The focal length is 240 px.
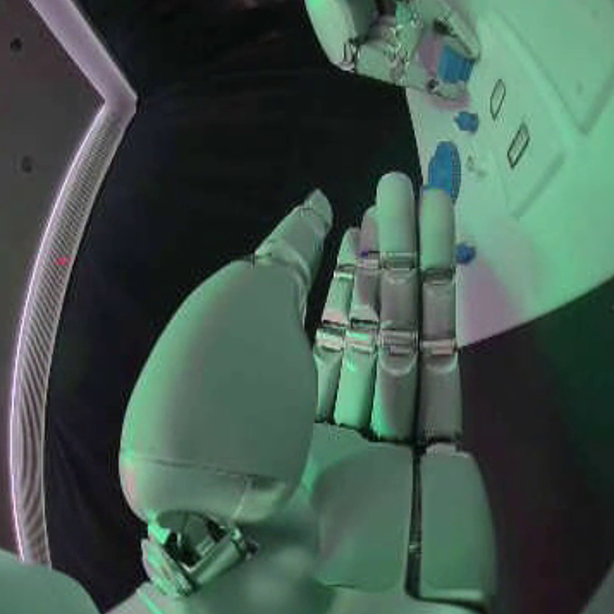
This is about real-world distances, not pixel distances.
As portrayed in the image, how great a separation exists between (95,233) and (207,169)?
752mm

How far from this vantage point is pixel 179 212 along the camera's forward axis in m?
0.952

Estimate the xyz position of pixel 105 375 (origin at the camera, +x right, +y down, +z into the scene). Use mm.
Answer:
(-860, 259, 777)

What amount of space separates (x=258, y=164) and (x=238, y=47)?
42.45 inches

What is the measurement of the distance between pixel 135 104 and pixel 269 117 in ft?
4.062

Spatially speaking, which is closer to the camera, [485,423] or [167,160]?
[485,423]

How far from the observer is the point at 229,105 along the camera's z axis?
1111 millimetres

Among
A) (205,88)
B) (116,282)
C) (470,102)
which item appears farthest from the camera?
(205,88)

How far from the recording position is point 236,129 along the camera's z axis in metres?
1.058

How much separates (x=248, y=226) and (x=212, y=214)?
18.6 cm

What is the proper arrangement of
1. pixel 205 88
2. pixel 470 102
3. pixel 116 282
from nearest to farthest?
pixel 470 102 < pixel 116 282 < pixel 205 88

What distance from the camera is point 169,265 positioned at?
0.887m

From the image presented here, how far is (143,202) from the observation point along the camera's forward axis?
990mm

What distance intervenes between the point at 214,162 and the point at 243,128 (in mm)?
226

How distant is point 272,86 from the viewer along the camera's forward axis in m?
1.128

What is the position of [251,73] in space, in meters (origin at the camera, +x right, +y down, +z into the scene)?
(-0.340, -1.203, 1.185)

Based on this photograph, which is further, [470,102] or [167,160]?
[167,160]

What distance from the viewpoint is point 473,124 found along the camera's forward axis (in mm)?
135

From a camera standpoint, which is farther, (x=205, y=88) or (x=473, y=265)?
(x=205, y=88)

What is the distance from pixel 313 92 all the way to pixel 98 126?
1528mm

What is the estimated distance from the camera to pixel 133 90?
3.821 ft

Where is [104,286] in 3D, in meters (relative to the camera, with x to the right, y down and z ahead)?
(-0.987, -0.062, 0.884)

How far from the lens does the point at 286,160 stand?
0.967 meters
